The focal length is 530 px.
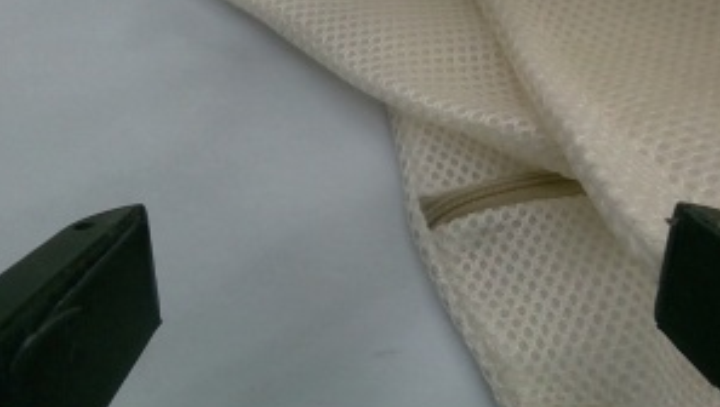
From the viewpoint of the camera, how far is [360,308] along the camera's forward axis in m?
0.161

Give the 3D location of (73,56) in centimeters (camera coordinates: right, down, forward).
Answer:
(-10.6, -5.5, 19.2)

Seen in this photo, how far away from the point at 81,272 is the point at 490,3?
15.9cm

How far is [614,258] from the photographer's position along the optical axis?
0.160 metres

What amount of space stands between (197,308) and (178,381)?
21 millimetres

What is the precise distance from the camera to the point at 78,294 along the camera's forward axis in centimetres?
6.9

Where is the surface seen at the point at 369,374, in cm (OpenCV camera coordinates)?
(0.3, 5.0, 15.4)

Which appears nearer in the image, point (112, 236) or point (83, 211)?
point (112, 236)

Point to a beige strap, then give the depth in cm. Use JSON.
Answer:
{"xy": [495, 195], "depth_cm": 16.4}

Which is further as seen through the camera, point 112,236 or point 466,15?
point 466,15

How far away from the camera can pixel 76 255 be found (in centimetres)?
7.2

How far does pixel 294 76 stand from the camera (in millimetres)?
191

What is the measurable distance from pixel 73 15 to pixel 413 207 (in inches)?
5.93

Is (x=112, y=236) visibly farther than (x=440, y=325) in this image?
No

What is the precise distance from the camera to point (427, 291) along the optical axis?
6.49 inches

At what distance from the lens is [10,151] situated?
175 millimetres

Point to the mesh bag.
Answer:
(592, 93)

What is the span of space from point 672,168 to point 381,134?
8.9 centimetres

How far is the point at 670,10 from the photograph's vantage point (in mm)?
177
